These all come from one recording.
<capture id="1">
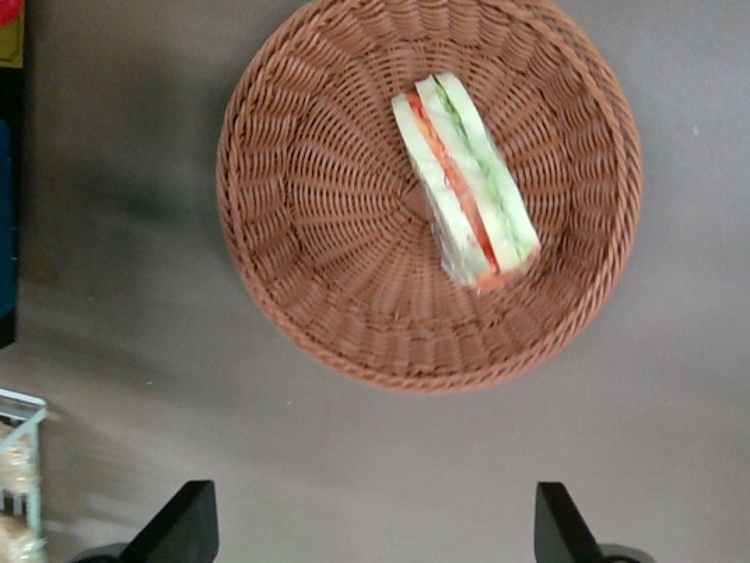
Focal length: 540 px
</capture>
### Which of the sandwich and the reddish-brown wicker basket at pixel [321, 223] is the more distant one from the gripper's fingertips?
the reddish-brown wicker basket

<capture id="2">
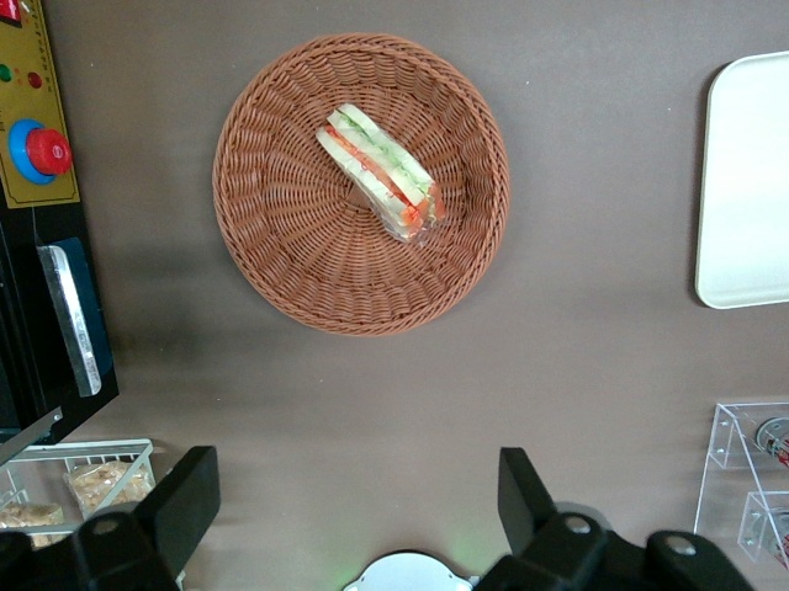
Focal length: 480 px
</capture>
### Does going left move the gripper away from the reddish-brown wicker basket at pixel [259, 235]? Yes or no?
no

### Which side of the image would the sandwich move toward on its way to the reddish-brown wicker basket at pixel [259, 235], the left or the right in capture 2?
left

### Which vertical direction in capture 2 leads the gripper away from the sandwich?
down

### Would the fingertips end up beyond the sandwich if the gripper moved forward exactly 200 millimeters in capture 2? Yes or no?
no

